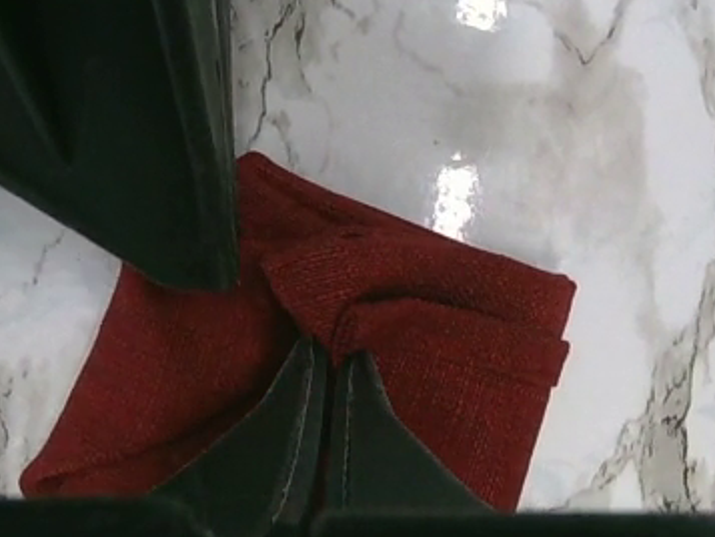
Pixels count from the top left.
<question>For this image, determine the depth of point (213, 297).
Options: 0.166 meters | 0.111 meters | 0.248 meters</question>
<answer>0.166 meters</answer>
<question>If I'm looking through this camera, how far away is point (125, 487)?
Options: 0.157 meters | 0.091 meters | 0.030 meters | 0.052 meters</question>
<answer>0.157 meters</answer>
<question>what is distance of point (475, 253) to the camera
Options: 0.032 meters | 0.335 meters | 0.070 meters | 0.153 meters</question>
<answer>0.153 meters</answer>
